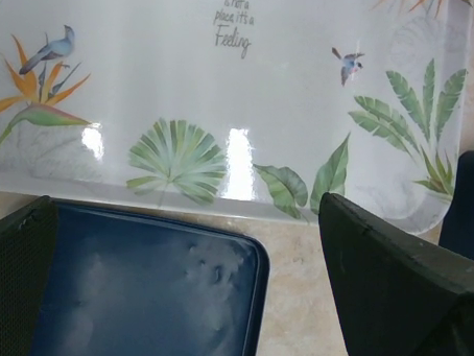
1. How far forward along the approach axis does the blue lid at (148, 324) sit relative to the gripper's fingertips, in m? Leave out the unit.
0.029
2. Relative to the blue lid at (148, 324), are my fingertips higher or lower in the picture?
Higher
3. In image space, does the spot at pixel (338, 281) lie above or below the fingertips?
Below
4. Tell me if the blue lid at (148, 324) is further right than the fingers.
No
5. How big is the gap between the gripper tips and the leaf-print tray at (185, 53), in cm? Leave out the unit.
19.6
